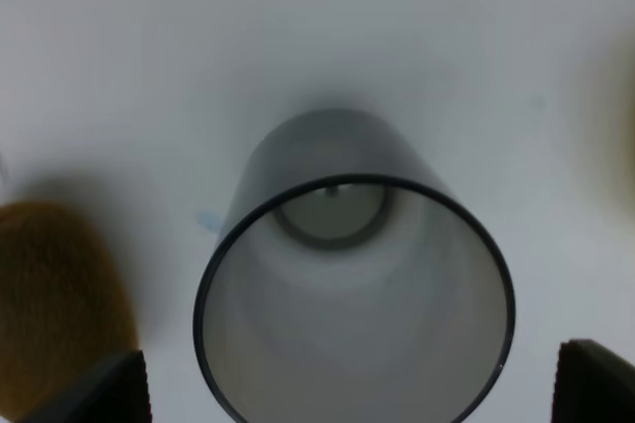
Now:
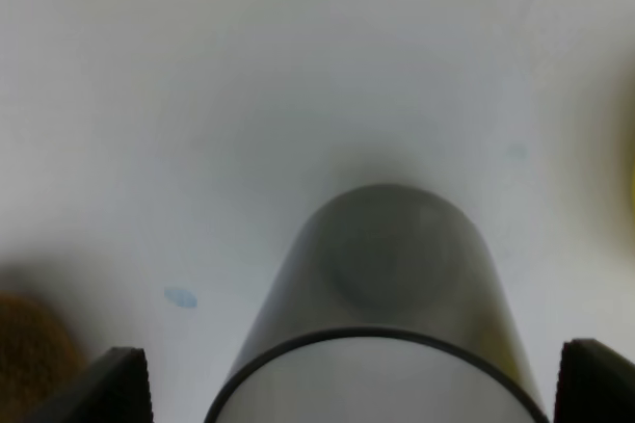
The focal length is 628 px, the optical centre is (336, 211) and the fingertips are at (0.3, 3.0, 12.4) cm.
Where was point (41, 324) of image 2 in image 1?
[82, 230]
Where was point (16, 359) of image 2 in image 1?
[60, 257]
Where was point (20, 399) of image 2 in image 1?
[63, 293]
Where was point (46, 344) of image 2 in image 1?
[87, 248]
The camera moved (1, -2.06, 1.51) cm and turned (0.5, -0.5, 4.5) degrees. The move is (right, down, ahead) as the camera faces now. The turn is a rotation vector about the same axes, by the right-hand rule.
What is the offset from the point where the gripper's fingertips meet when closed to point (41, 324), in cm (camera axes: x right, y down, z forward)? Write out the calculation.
Same point in image 1: (82, 230)
Lens distortion: small
With the camera's turn undone = (82, 230) rotated by (-0.5, 0.5, -4.5) degrees = (91, 255)
Shift in y = 255 - 324 = -69 px
Pixels from centre = 255 - 211 = 44 px
Depth = (focal length · move down - pixels from centre · move ahead) / shift = (628 · (-2.06) - 44 · 1.51) / (-69) = (-1293.68 - 66.44) / (-69) = -1360.12 / (-69) = 19.7 cm
Right of the camera ≈ -9.1 cm
Down from the camera ≈ 3.5 cm
From the fingertips = (right, down, depth) - fingertips = (-9.1, 3.5, 19.7) - (0.3, 3.0, 12.4) = (-9.4, 0.5, 7.3) cm
Between the fingers? no
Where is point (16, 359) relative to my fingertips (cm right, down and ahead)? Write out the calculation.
Same point in image 1: (60, 257)
Lens distortion: small
With the camera's turn undone = (60, 257) rotated by (-0.5, 0.5, -4.5) degrees = (71, 284)
Shift in y = 284 - 359 = -75 px
Pixels from centre = 284 - 211 = 73 px
Depth = (focal length · move down - pixels from centre · move ahead) / shift = (628 · (-2.06) - 73 · 1.51) / (-75) = (-1293.68 - 110.23) / (-75) = -1403.91 / (-75) = 18.7 cm
Right of the camera = (x - centre x) · depth / focal length = (16 - 336) · 18.7 / 628 = -9.5 cm
Down from the camera = (y - centre y) · depth / focal length = (359 - 211) · 18.7 / 628 = 4.4 cm
From the fingertips = (right, down, depth) - fingertips = (-9.5, 4.4, 18.7) - (0.3, 3.0, 12.4) = (-9.8, 1.4, 6.3) cm
Between the fingers? no
